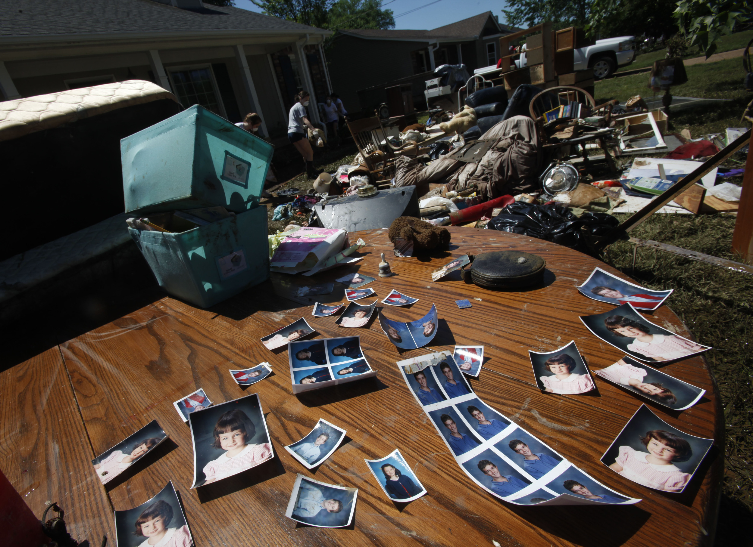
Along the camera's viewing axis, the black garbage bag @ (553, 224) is 240 centimeters out.
